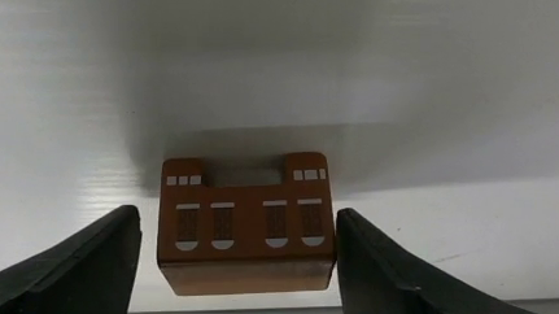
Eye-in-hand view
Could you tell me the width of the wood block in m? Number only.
0.044
